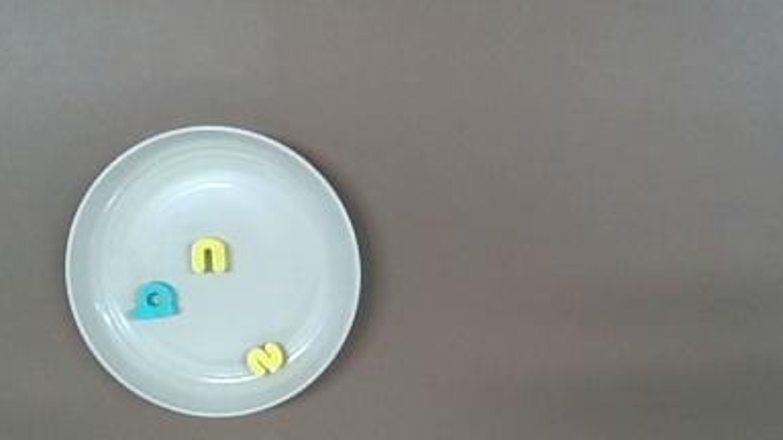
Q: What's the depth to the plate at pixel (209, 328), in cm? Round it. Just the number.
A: 55
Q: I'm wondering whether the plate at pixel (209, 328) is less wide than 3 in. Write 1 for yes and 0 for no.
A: 0
